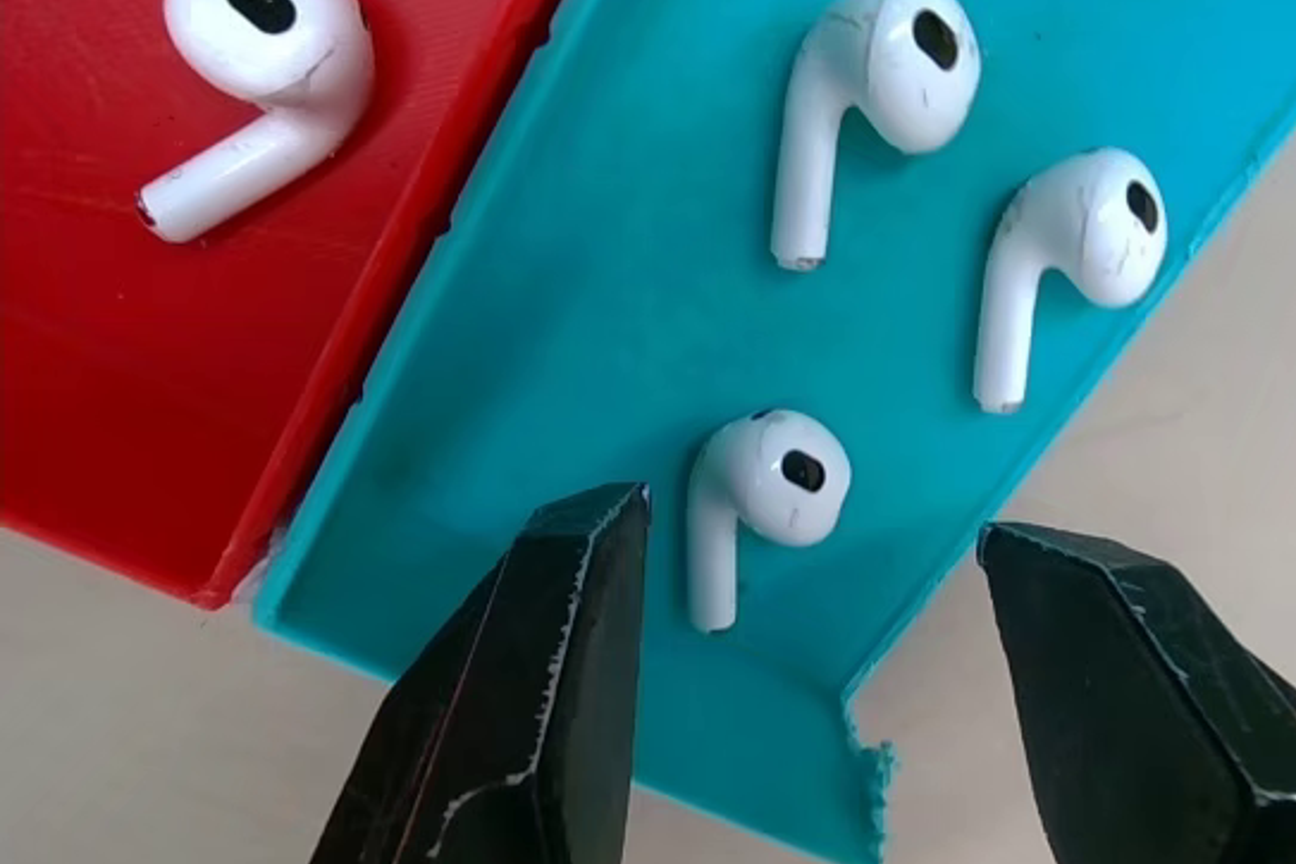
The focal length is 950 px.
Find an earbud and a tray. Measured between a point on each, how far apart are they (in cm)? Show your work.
Earbud: pixel (760, 497), depth ≈ 11.4 cm
Tray: pixel (576, 325), depth ≈ 11.1 cm
Offset in the image plane ≈ 3.0 cm
Depth offset = 11.4 − 11.1 = 0.3 cm
Straight-line distance = √(offset in the image plane² + depth offset²) = √(3.0² + 0.3²) = 3.0 cm
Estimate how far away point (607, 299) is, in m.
0.112
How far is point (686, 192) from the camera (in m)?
0.109
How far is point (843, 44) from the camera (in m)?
0.096
